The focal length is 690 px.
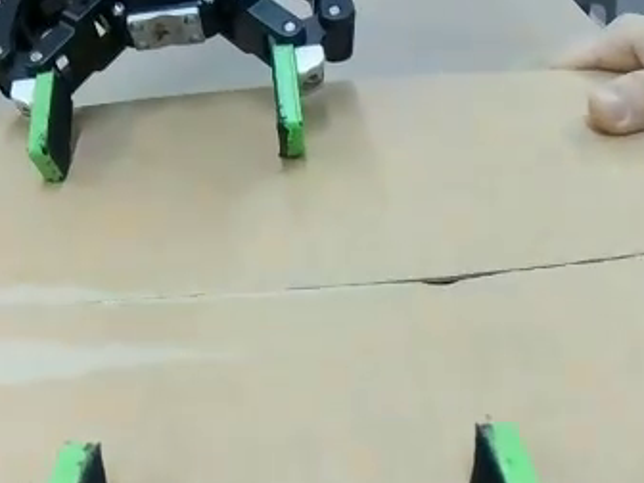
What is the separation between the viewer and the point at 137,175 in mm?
250

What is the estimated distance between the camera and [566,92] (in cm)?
28.7

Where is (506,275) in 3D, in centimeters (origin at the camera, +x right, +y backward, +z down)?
(5.2, -19.0, 0.9)

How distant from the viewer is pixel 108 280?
21.0 cm

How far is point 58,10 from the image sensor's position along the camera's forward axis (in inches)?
10.77

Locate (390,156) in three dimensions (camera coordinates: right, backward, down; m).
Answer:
(0.025, -0.255, -0.031)

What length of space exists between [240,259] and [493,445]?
0.11m

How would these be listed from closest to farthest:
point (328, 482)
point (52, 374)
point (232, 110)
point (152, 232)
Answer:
point (328, 482), point (52, 374), point (152, 232), point (232, 110)

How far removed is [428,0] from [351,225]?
46.9 centimetres

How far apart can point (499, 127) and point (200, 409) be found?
0.17m

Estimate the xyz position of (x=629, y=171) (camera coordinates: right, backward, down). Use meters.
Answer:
(0.112, -0.235, -0.025)

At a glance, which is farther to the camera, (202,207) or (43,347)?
(202,207)

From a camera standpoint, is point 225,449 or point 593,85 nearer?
point 225,449

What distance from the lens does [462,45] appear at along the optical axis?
0.56m

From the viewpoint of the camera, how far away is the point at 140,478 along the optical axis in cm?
14.4

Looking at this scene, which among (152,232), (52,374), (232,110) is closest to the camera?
(52,374)

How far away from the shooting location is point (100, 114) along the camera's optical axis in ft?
0.93

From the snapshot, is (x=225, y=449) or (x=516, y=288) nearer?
(x=225, y=449)

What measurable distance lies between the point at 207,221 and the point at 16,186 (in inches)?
3.20

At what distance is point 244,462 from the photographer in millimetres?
148

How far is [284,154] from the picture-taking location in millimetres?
252

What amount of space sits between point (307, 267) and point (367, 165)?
0.06 meters

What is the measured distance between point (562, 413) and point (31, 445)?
126 millimetres
